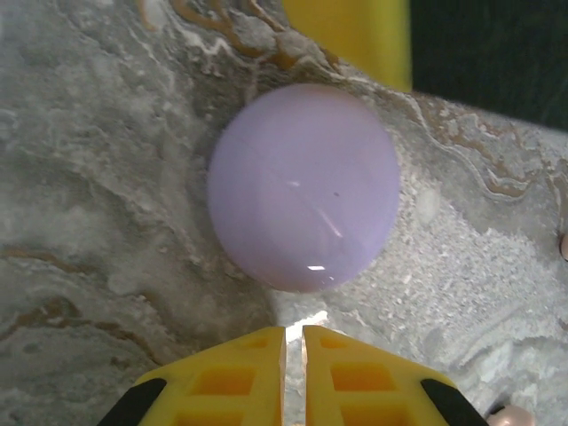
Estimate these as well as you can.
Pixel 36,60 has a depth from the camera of 65 millimeters.
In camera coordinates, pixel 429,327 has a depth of 132 millimeters.
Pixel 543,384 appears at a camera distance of 184 millimeters.
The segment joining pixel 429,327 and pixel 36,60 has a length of 142 millimeters.
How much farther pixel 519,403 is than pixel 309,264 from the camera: 95 millimeters.
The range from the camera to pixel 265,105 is 76 millimeters.
